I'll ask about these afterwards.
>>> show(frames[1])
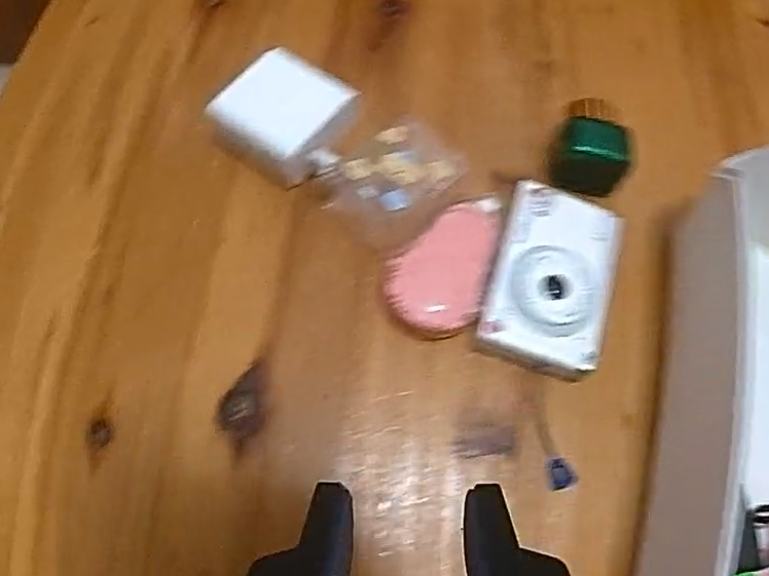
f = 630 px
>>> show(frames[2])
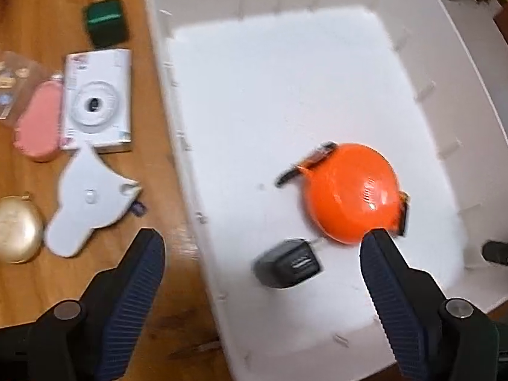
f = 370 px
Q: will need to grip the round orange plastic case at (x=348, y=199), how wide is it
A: ~8.0 centimetres
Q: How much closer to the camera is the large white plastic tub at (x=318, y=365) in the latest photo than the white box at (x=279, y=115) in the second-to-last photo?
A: 7.5 centimetres
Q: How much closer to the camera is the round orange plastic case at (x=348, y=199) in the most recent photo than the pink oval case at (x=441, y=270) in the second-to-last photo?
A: 4.1 centimetres
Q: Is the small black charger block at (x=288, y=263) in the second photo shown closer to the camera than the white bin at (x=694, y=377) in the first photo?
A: yes
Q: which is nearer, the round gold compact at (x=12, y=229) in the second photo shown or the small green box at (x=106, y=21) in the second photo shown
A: the round gold compact
